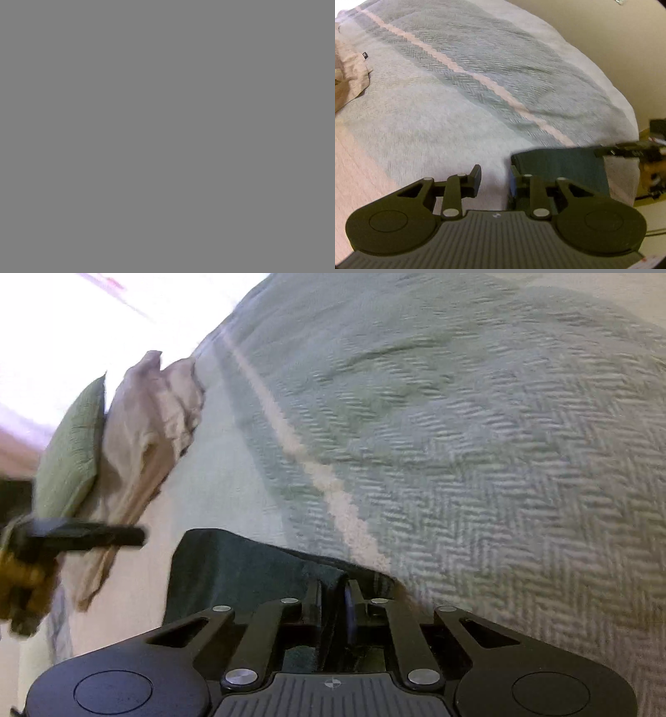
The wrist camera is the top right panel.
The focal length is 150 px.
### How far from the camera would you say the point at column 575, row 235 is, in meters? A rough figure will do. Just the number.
0.05

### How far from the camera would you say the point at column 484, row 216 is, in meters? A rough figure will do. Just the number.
0.06

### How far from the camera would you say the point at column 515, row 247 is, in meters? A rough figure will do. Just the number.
0.04

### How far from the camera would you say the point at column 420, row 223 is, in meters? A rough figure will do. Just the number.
0.05

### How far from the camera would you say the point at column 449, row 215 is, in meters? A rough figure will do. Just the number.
0.06

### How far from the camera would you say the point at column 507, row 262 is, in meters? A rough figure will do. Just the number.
0.04

